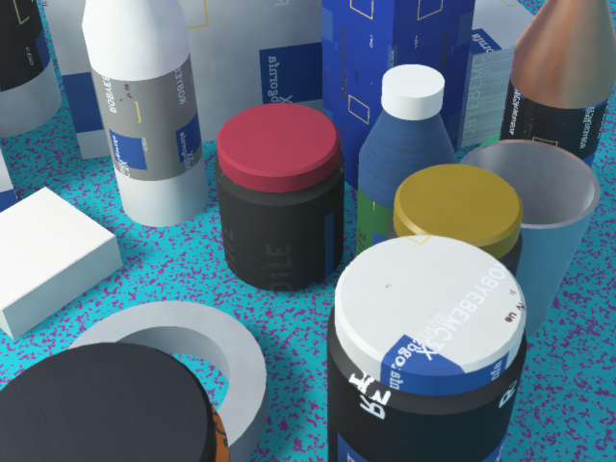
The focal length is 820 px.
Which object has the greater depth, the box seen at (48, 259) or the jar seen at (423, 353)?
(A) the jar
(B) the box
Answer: B
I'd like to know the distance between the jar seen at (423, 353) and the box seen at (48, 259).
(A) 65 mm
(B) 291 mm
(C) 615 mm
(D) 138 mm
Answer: B
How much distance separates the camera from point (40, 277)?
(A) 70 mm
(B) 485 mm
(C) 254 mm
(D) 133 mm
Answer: B
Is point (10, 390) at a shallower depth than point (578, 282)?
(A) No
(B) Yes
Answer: B
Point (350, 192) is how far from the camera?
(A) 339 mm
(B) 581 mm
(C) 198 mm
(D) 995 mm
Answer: B
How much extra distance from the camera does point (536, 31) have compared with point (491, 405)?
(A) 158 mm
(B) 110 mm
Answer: A
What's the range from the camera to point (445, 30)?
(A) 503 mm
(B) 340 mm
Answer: A
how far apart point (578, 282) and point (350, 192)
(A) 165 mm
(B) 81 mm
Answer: A
